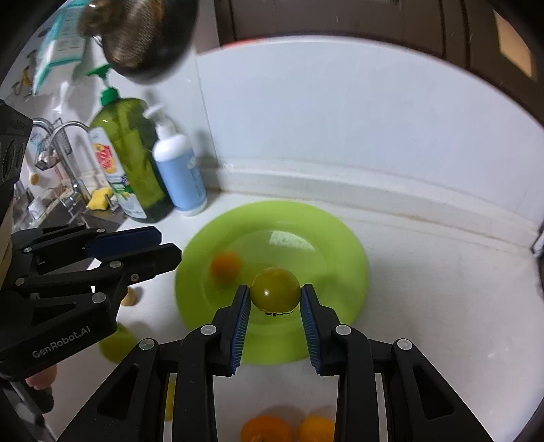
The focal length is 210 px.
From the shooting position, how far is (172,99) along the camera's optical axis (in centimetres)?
27.4

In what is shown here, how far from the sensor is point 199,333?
0.074m

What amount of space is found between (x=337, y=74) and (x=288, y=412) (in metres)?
0.367

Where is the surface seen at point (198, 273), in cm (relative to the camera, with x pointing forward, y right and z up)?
(23.7, -9.2, -4.7)

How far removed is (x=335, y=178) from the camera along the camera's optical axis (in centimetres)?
29.8

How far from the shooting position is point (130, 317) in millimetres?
209

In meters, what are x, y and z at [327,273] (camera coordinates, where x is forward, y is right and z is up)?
(0.230, 0.060, -0.045)

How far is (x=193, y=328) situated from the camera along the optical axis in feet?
0.599

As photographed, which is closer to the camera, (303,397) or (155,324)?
(303,397)

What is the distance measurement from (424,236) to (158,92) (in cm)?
50.1

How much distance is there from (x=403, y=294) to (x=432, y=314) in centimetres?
4.8

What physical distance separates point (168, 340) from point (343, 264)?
21.7 cm

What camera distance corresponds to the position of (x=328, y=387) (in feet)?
0.492

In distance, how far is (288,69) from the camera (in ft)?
0.685

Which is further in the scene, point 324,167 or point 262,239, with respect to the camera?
point 324,167

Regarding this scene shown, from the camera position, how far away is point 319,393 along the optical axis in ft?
0.481
